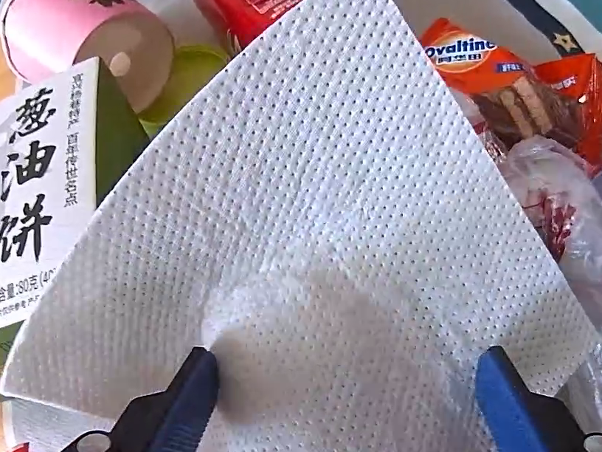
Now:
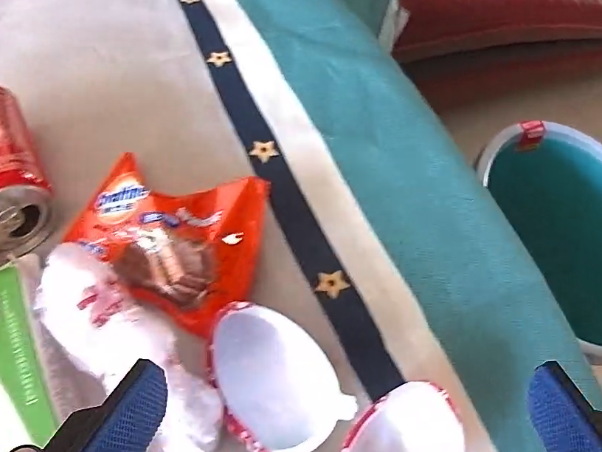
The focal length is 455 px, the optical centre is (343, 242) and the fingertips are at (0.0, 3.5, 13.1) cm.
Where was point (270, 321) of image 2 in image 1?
out of view
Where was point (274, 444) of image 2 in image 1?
out of view
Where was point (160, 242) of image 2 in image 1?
[524, 92]
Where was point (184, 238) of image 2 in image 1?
[551, 93]
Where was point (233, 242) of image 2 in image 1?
[590, 105]
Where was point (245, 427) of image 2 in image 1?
out of view
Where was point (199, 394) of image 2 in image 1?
[599, 246]
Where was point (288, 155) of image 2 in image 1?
[585, 49]
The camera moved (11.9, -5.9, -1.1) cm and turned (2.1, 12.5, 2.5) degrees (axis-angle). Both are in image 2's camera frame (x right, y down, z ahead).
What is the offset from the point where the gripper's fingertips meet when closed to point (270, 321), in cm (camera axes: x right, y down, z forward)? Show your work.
Match in image 1: out of view, so can't triangulate
Depth by eye: about 19.1 cm
Right of the camera = (x - centre x) * depth / focal length = (270 - 343) * 19.1 / 455 = -3.1 cm
Down from the camera = (y - centre y) * depth / focal length = (321 - 242) * 19.1 / 455 = 3.3 cm
From the fingertips = (right, down, depth) - fingertips = (-3.1, 3.3, 19.1) - (0.0, 3.5, 13.1) = (-3.1, -0.2, 6.0) cm
Between the fingers? no
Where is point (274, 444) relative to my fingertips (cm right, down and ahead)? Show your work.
Match in image 1: out of view, so can't triangulate
Depth by eye: about 18.0 cm
Right of the camera: about -2.9 cm
Down from the camera: about 8.6 cm
From the fingertips = (right, down, depth) - fingertips = (-2.9, 8.6, 18.0) - (0.0, 3.5, 13.1) = (-2.9, 5.1, 4.9) cm
Between the fingers? no
